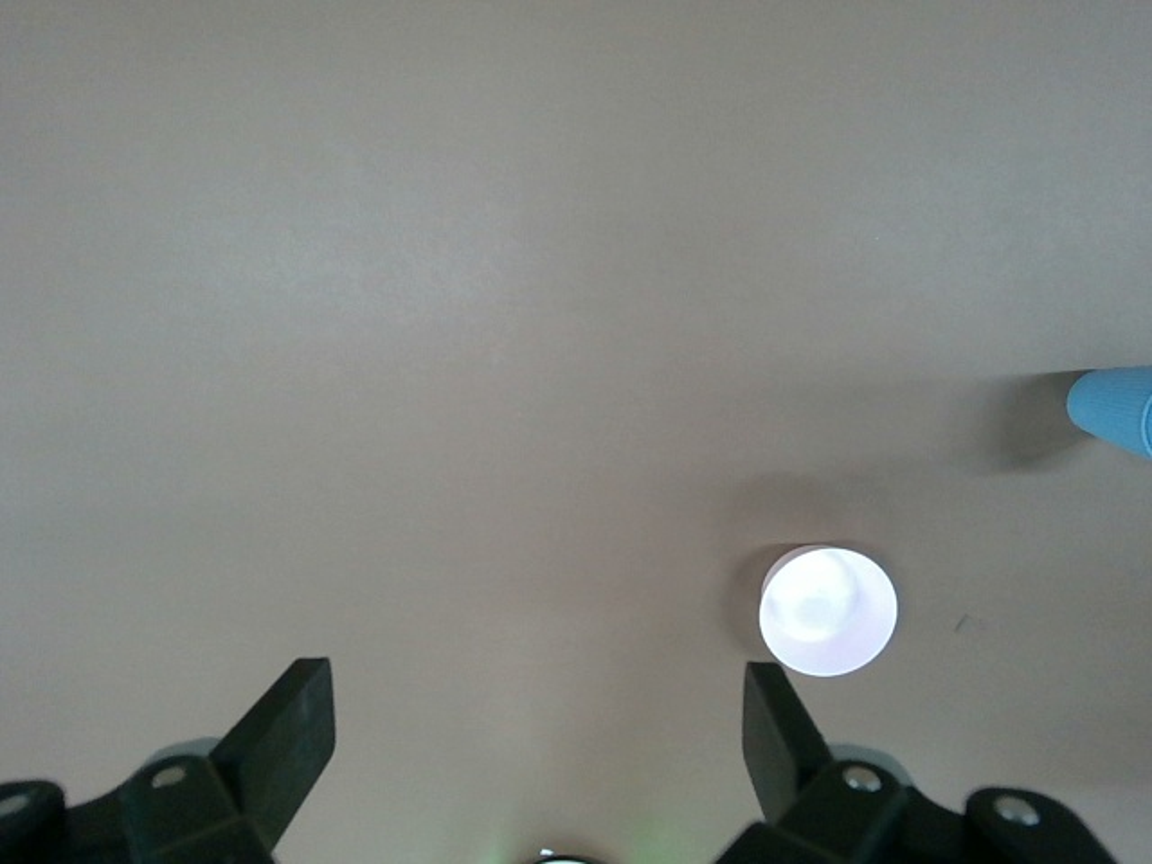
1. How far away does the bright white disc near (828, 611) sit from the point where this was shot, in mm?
634 mm
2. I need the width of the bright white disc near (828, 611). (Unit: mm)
122 mm
